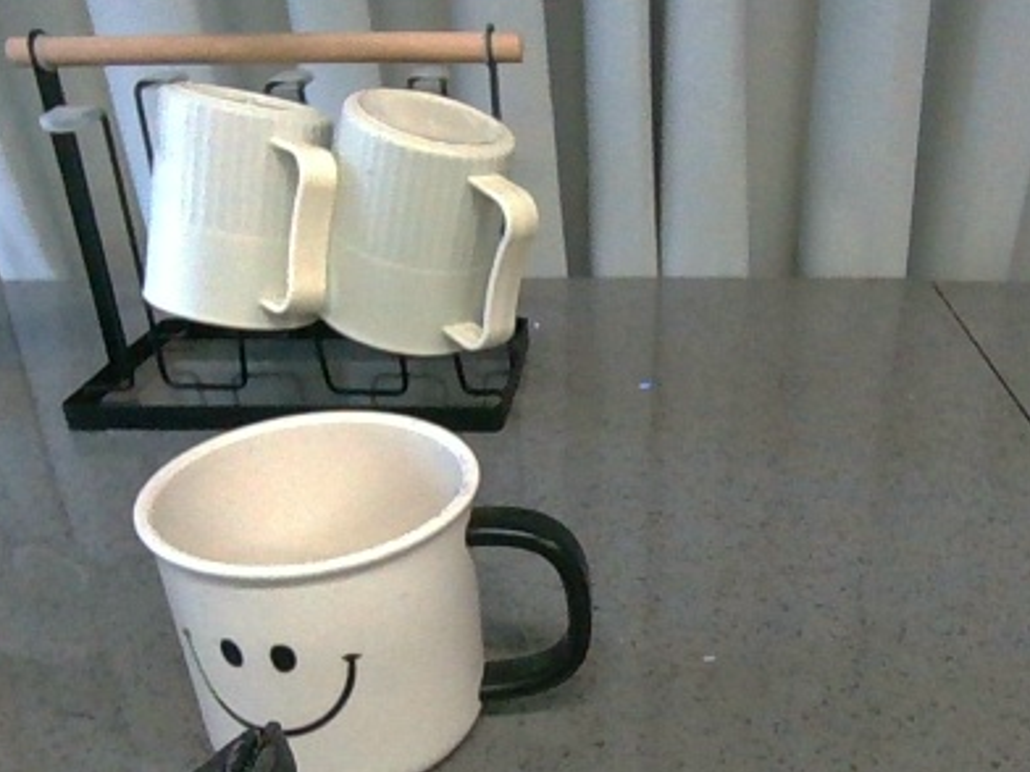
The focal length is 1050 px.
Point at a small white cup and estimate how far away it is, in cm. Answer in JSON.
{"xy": [245, 177], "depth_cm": 45.7}
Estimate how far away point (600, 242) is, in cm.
75.3
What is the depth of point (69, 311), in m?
0.70
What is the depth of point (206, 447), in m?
0.32
